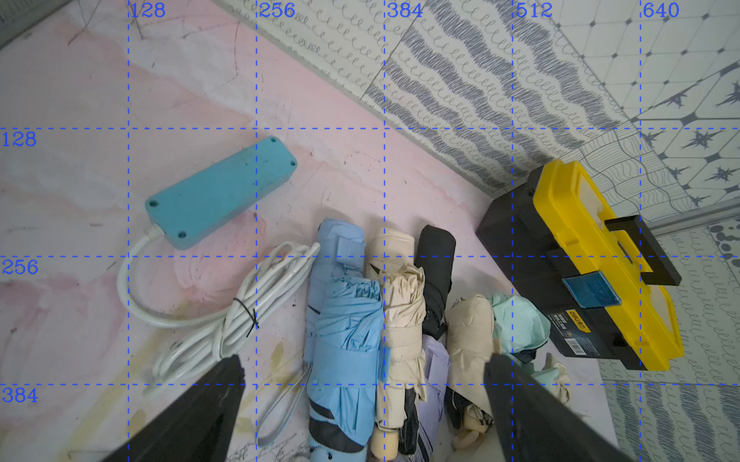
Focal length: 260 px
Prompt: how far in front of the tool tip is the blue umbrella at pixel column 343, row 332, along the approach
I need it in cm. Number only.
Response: 11.1

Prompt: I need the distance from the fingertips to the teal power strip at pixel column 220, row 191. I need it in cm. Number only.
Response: 24.5

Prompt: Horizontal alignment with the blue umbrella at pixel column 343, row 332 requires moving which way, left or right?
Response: left

